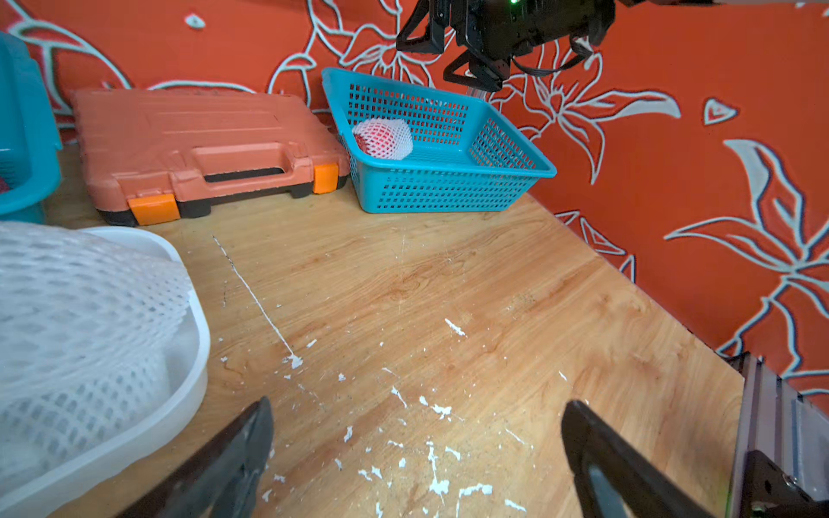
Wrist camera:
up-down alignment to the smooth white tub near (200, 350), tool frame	down 0.051 metres
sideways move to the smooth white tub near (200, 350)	left 0.143 metres
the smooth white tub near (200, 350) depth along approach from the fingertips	0.079 metres
